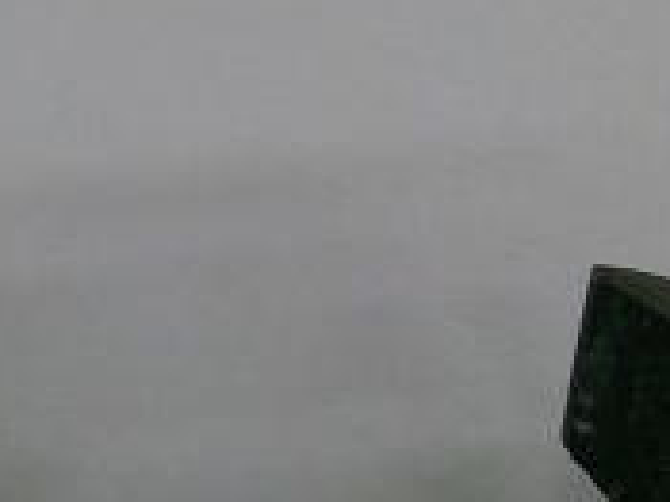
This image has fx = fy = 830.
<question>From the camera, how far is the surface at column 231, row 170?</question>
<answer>162 millimeters</answer>
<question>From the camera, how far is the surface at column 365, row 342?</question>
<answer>143 millimeters</answer>
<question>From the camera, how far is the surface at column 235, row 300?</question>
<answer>146 millimeters</answer>
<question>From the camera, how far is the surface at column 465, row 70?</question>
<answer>181 millimeters</answer>
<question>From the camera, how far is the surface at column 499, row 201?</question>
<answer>163 millimeters</answer>
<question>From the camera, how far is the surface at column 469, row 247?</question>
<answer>156 millimeters</answer>
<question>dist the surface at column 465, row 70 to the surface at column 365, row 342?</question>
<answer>68 millimeters</answer>
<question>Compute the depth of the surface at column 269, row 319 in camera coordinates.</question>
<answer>144 millimeters</answer>
